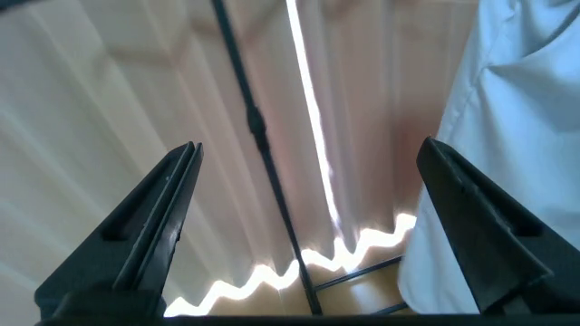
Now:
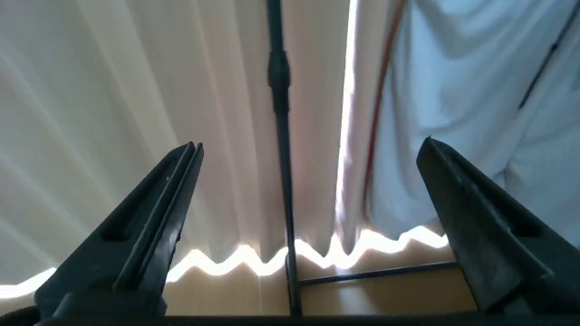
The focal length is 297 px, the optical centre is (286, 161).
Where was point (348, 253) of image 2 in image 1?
[352, 252]
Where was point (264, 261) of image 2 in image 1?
[280, 274]
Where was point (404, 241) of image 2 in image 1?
[401, 232]
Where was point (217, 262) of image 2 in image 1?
[239, 286]
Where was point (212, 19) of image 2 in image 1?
[197, 89]
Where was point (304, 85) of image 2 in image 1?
[279, 120]
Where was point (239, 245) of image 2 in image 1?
[255, 267]
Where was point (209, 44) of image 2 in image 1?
[198, 107]
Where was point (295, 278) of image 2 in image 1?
[310, 285]
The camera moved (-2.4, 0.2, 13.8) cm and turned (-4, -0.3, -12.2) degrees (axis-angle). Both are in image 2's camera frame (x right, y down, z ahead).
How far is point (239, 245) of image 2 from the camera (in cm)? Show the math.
In image 1: (255, 267)
Lens distortion: small
With the camera's turn undone = (255, 267) rotated by (4, 0.3, 12.2) degrees = (238, 236)
Parallax in y = 236 - 245 = -9 px, too small to triangulate
Depth ≈ 106.1 cm
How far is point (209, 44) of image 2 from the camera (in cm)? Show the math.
In image 1: (198, 107)
Lens distortion: small
With the camera's turn undone = (198, 107) rotated by (4, 0.3, 12.2) degrees = (214, 68)
Parallax in y = 68 - 44 = 24 px
Pixels from centre = 68 - 161 = -93 px
Depth = (focal length × move down - pixels from centre × move ahead) / parallax = (297 × 0.2 - (-93) × 13.8) / 24 = (59.4 - (-1283.4)) / 24 = 1342.8 / 24 = 55.9 cm
